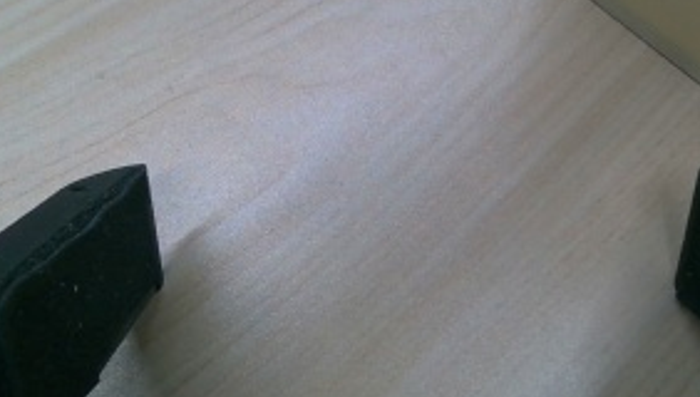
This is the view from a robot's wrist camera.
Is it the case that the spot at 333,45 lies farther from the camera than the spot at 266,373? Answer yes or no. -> Yes
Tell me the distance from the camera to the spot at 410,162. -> 120 millimetres
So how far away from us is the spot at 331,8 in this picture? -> 136 millimetres
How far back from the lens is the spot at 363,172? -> 120 millimetres
